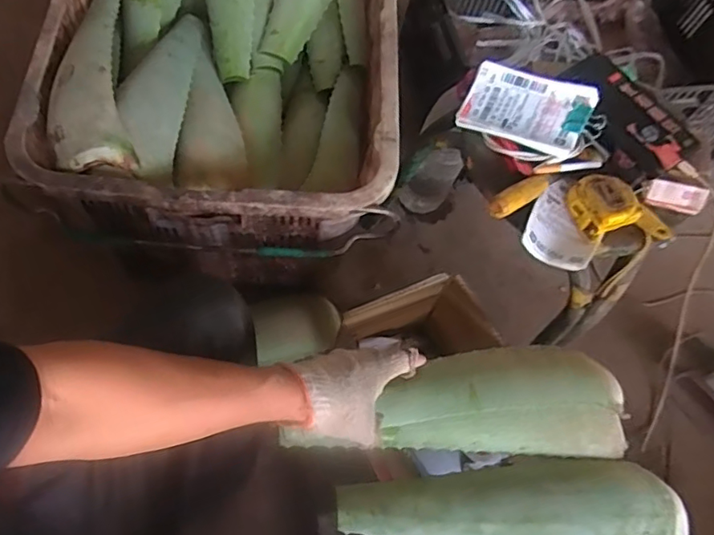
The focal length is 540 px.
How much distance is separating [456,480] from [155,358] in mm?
333

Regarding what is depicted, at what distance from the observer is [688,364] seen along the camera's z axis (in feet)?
3.163

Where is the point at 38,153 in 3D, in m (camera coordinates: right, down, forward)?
(-0.400, -0.144, 0.620)

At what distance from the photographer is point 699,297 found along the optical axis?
107.1 cm

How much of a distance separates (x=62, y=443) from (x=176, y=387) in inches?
3.41

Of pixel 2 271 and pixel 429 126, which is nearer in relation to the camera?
pixel 429 126

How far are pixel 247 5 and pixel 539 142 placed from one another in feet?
1.562

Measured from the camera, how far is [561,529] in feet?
1.735

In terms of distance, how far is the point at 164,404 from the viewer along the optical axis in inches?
14.78

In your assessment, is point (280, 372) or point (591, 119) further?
point (591, 119)

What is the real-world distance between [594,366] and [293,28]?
0.639 m

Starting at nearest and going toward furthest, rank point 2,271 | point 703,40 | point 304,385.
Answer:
point 304,385
point 2,271
point 703,40

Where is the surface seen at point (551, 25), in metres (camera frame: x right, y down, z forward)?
(0.394, -0.513, 1.268)

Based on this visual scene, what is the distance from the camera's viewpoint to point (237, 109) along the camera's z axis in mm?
780

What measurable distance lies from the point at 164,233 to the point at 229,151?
14.6cm

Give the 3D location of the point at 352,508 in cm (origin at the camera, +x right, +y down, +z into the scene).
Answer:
(-0.8, 22.9, 50.8)

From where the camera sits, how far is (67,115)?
602 mm

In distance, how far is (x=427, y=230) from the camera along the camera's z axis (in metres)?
1.083

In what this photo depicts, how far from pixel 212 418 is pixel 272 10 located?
67.6 cm

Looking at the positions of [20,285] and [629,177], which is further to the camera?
[20,285]

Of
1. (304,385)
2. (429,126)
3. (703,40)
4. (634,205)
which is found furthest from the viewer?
(703,40)

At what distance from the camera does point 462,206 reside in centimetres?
108.7

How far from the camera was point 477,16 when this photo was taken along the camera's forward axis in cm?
124.6
